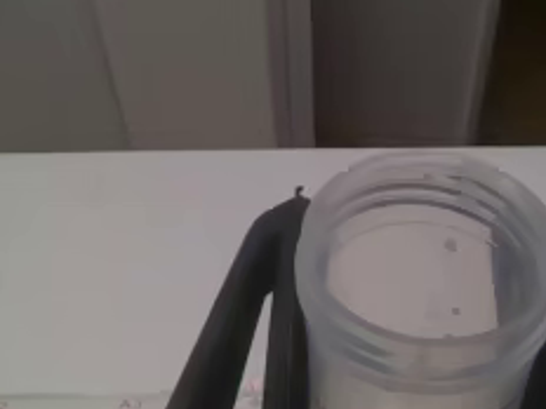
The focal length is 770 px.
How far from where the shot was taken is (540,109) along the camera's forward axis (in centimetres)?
143.2

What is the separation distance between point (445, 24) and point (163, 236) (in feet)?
2.74

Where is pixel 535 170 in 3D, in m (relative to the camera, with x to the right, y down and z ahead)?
(0.124, -0.016, 0.354)

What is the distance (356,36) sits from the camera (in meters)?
1.17

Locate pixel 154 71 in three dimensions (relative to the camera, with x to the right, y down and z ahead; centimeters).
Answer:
(-17.0, -19.2, 116.0)

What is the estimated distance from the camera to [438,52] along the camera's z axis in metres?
1.11

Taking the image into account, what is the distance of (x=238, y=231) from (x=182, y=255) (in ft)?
0.09

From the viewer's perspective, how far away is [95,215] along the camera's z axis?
1.136 ft

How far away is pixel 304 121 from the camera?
3.492 ft

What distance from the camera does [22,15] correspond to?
1220mm

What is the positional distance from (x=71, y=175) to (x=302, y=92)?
681 mm

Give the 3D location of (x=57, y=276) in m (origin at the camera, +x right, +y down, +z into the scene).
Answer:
(-0.088, 0.030, 0.324)

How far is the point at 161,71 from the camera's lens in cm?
114.3

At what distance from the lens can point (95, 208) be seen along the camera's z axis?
0.35 m

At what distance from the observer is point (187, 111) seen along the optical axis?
3.792 ft
